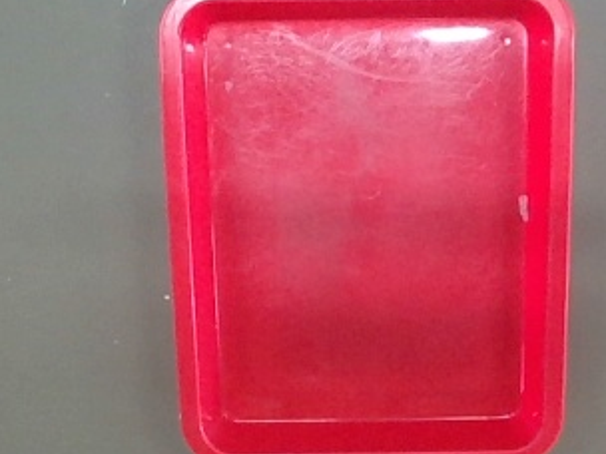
* **camera range to pixel x=483, y=146:** 52.2cm
* **lens-to-pixel x=72, y=20 distance:** 53.1cm
* **pixel x=543, y=245 depth estimate:** 51.7cm
* **straight-line distance pixel x=483, y=146 to pixel x=455, y=10:** 9.3cm
* **pixel x=192, y=82 observed depth:** 51.9cm
* **pixel x=319, y=417 camera distance:** 57.0cm
